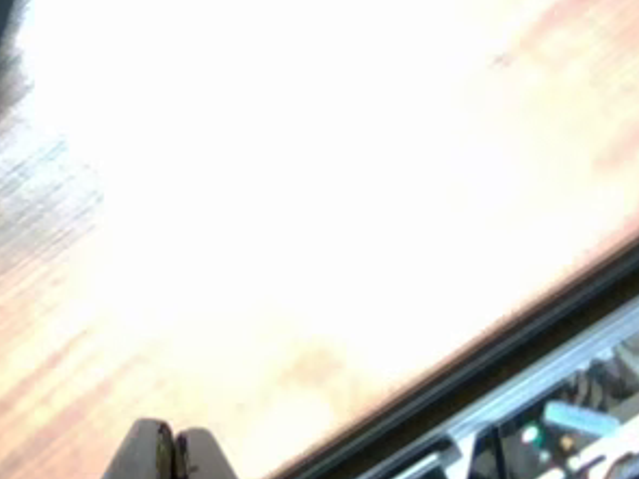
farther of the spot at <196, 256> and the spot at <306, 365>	The spot at <306, 365>.
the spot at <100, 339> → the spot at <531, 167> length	12 cm.
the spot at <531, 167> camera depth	20 cm.
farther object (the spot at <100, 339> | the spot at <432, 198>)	The spot at <432, 198>.
